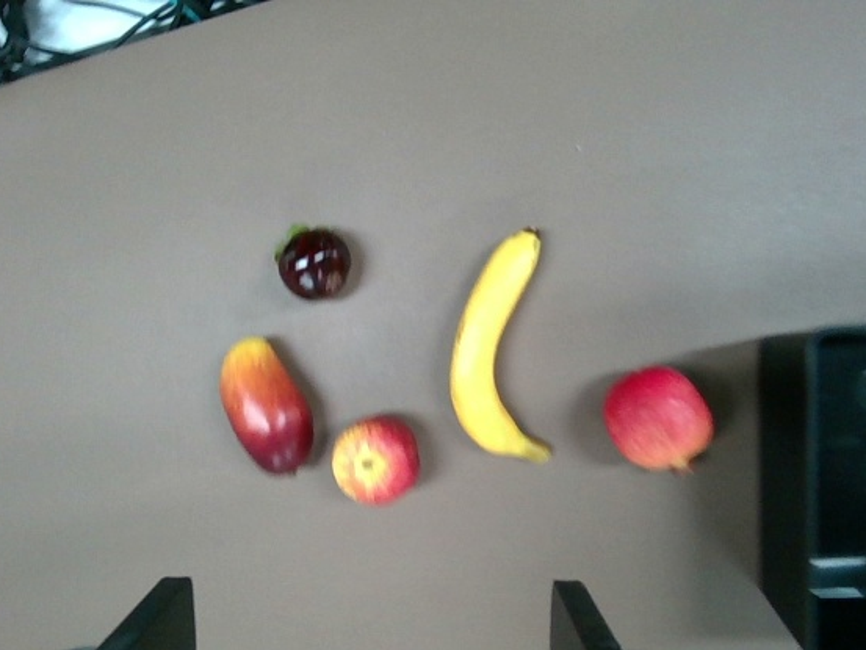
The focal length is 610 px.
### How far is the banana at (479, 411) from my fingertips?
approx 33.6 cm

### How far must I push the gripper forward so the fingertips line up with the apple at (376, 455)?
32.0 cm.

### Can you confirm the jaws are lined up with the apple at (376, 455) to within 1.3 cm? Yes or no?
no

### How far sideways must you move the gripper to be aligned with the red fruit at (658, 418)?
19.1 cm right or so.

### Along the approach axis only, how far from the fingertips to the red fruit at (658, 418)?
Still 28.0 cm.

